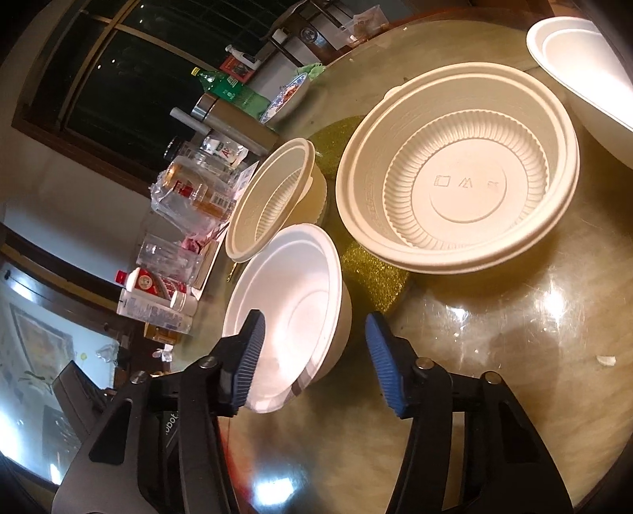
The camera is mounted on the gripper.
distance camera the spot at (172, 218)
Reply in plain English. The spot at (172, 218) lies at roughly 46.1 centimeters from the camera.
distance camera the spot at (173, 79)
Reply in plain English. The spot at (173, 79) lies at roughly 101.8 centimeters from the camera.
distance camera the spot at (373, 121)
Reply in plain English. The spot at (373, 121) lies at roughly 15.0 centimeters from the camera.
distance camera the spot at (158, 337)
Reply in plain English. The spot at (158, 337) lies at roughly 42.1 centimeters from the camera.
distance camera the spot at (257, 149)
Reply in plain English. The spot at (257, 149) lies at roughly 45.7 centimeters from the camera.
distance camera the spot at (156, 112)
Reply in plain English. The spot at (156, 112) lies at roughly 111.0 centimeters from the camera.
